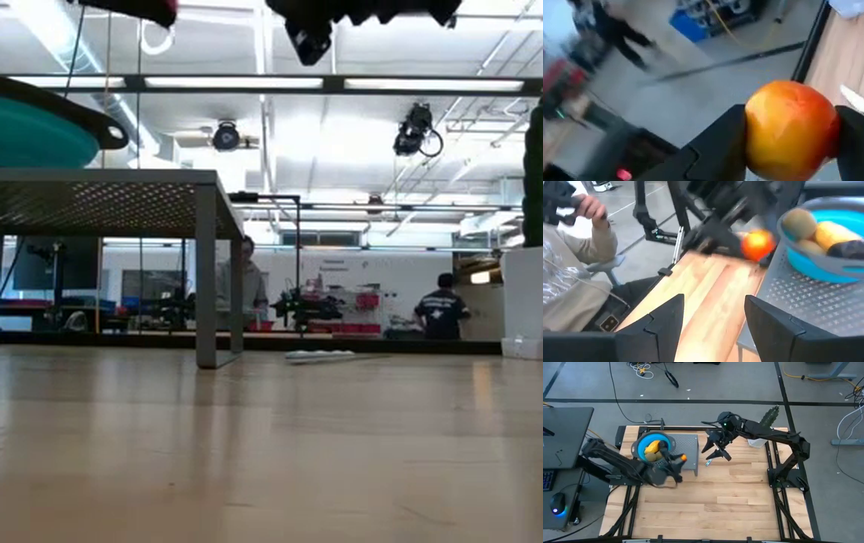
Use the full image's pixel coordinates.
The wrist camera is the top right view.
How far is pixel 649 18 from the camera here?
5615mm

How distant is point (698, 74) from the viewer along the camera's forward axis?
11.495 ft

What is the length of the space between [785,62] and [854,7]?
175.3 cm

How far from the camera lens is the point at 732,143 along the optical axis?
79mm

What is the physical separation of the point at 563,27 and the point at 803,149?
5.740 metres

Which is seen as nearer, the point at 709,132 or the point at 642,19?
the point at 709,132

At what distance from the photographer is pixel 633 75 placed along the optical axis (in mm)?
5499

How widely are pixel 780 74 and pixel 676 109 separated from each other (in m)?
1.428

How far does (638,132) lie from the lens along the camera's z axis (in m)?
2.412

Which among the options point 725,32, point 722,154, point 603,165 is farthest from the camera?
point 725,32

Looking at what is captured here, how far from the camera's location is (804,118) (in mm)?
85

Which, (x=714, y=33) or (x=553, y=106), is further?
(x=714, y=33)

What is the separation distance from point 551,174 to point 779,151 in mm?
2999

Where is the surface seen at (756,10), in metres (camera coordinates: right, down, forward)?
(0.525, -0.795, 3.120)

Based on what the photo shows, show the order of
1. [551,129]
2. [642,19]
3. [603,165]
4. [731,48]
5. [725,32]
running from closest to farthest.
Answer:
[603,165] → [551,129] → [731,48] → [725,32] → [642,19]

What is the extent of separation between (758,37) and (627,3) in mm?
3304

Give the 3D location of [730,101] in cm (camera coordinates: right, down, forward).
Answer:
(22.4, 8.9, 260.8)

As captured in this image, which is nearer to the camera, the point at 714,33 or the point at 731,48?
the point at 731,48

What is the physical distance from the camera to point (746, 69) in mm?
2704

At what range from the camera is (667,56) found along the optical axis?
4779mm

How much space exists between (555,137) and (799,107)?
9.005 ft

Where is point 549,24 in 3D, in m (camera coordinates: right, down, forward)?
(-2.276, -1.012, 5.255)

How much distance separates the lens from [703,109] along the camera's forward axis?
2897 millimetres
